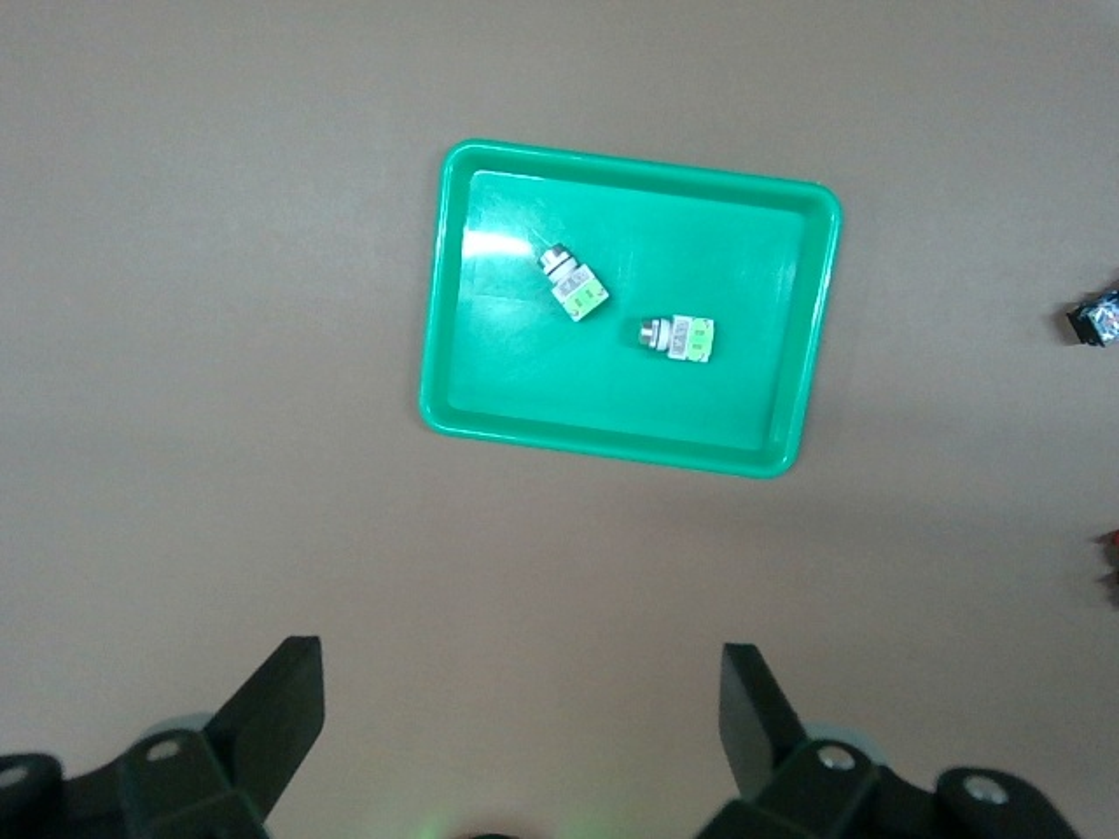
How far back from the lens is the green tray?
Maybe 23.3in.
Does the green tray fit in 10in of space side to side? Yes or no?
no
